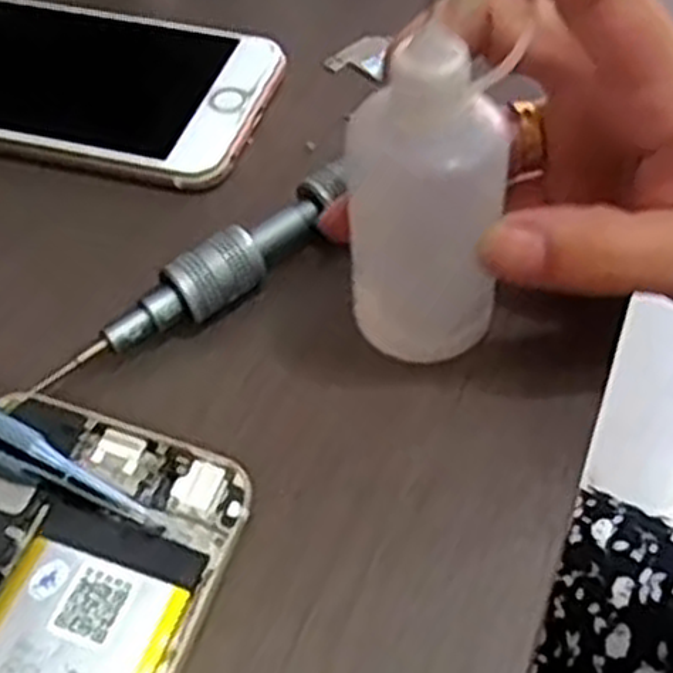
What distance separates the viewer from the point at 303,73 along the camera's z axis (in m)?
0.331

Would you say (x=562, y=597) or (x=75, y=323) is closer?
(x=75, y=323)

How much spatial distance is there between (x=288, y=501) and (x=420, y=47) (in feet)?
0.349

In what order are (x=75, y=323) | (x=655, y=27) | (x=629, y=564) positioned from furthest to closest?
(x=629, y=564), (x=75, y=323), (x=655, y=27)

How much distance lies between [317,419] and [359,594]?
4.5 cm

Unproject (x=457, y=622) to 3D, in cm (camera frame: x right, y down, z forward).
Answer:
(2.6, 6.1, 22.1)

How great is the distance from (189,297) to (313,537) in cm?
6.9

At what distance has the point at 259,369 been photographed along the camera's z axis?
10.31 inches

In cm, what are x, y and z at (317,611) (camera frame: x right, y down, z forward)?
(-0.4, 5.8, 22.2)

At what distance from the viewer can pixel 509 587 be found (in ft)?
0.740

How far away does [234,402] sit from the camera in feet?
0.839

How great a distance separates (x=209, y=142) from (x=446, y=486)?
0.129 m

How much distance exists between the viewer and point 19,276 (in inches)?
11.35

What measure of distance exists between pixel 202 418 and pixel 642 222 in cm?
11.4

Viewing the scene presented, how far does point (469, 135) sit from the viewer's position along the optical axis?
0.212m

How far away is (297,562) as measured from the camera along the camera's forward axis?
22.8cm

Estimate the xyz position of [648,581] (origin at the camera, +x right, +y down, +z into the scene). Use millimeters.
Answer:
(160, 126, 526)

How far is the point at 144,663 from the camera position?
21.5 cm

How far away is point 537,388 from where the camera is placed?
9.95 inches

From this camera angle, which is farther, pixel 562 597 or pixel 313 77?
pixel 562 597

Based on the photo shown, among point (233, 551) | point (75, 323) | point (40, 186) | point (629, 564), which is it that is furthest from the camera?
point (629, 564)

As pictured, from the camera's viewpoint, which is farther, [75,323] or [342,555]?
[75,323]

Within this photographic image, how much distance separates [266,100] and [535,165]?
100 millimetres
